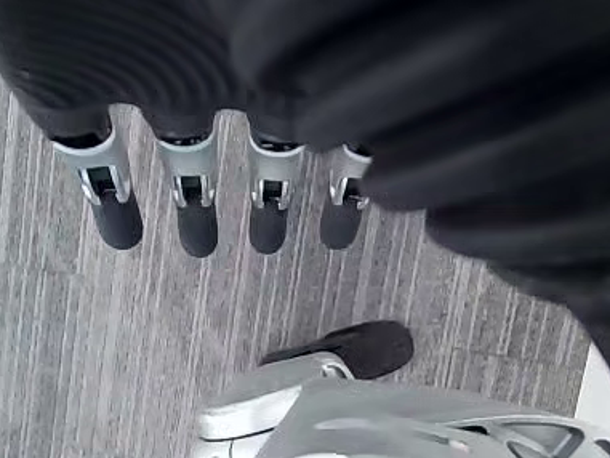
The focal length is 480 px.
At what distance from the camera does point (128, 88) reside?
0.290ft

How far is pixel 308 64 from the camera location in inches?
2.66

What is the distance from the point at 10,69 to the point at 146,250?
0.440 metres

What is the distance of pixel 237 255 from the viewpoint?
0.499 meters

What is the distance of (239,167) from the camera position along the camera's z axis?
0.497 metres

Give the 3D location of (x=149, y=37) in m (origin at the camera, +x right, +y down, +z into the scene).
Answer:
(-0.023, -0.028, 0.076)

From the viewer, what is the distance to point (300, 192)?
1.618ft

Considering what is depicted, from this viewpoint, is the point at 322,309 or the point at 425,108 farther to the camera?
the point at 322,309

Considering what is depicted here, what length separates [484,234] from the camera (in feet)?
0.204

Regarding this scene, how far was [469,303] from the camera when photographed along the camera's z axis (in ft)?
1.587

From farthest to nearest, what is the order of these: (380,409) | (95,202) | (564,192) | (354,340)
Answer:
1. (354,340)
2. (95,202)
3. (380,409)
4. (564,192)

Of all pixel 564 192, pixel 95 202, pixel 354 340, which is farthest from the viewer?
pixel 354 340

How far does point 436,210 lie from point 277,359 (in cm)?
44.9

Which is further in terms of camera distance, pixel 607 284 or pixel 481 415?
pixel 481 415

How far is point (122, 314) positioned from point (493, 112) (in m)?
0.510

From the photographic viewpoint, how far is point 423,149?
66 mm

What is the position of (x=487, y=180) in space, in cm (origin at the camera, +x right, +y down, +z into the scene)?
(2.2, -0.6, 6.1)

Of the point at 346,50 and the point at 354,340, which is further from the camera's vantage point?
the point at 354,340

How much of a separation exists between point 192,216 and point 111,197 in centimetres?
3.6

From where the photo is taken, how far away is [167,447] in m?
0.504

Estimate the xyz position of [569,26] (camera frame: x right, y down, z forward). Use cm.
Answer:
(2.6, -2.0, 5.1)

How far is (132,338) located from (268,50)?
1.623 feet

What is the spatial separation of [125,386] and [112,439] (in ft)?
0.206
